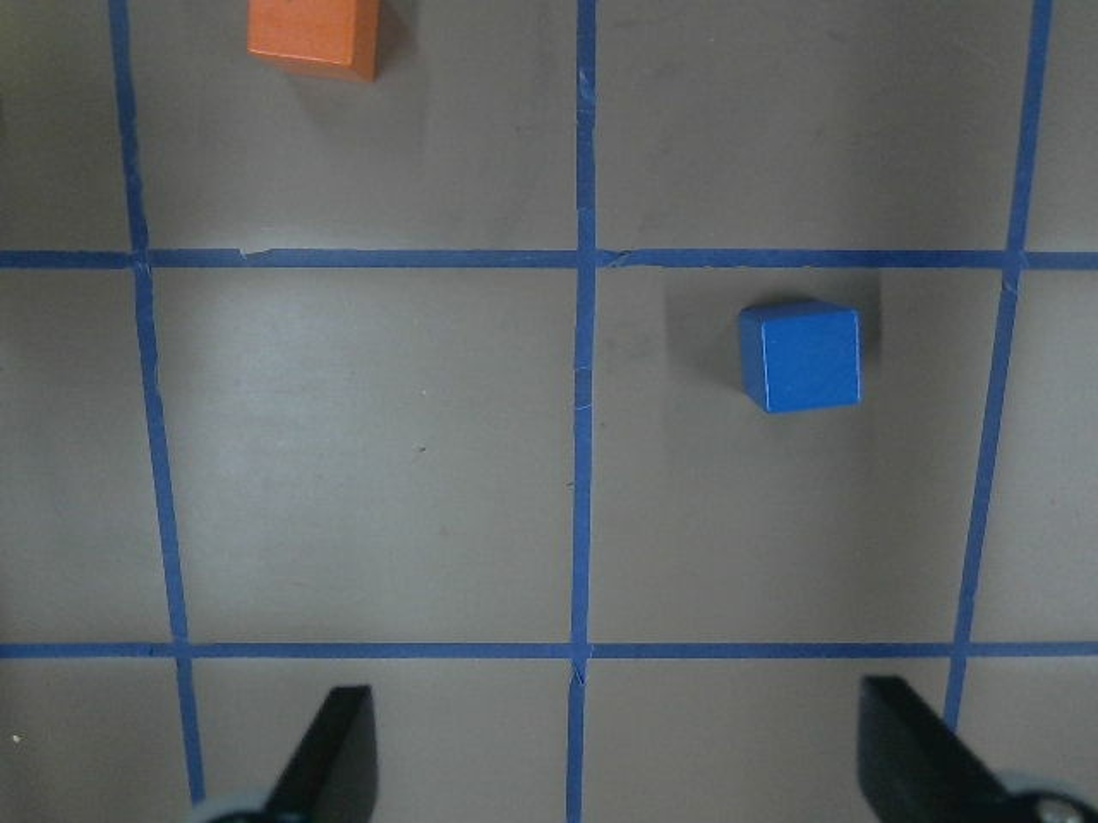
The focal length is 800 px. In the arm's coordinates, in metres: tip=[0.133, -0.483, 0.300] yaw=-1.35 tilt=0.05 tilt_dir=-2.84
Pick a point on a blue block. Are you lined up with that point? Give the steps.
Blue block: pixel (798, 347)
Where the gripper would land: (571, 425)
Gap right in the picture ≈ 0.115 m
Gap up in the picture ≈ 0.047 m
Picture right, in the arm's axes = (cos(yaw), sin(yaw)) = (cos(-1.35), sin(-1.35)) = (0.219, -0.976)
Picture up, in the arm's axes = (-sin(yaw), cos(yaw)) = (0.976, 0.219)
Move = gap right · picture right + gap up · picture up = 0.115 · (0.219, -0.976) + 0.047 · (0.976, 0.219) = (0.071, -0.102) m
Goal = tip + move = (0.133, -0.483) + (0.071, -0.102) = (0.204, -0.585) m
Length of the move = √(0.071² + (-0.102)²) = 0.124 m
Lined up (within 0.02 m)? 0.124 ≥ 0.02, so no
